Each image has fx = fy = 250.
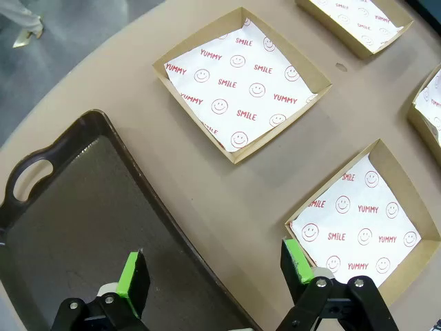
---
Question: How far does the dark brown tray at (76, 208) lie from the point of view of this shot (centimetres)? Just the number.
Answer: 26.3

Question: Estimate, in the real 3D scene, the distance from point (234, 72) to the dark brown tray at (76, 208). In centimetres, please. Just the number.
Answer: 24.2

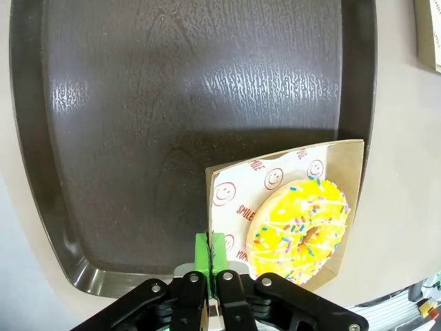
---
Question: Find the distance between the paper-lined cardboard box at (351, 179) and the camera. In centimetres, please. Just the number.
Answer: 18.0

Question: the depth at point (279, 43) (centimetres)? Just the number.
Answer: 17.2

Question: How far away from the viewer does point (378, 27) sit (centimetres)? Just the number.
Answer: 16.9

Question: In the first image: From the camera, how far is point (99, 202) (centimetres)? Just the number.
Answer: 26.0

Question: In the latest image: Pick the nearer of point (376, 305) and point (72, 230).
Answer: point (72, 230)

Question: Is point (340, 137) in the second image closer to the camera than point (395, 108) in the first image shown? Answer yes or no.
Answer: yes

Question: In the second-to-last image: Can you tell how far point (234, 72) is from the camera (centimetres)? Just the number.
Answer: 26.8

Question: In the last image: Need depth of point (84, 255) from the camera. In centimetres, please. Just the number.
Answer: 23.8

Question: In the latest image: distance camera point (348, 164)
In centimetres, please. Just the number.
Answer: 17.9

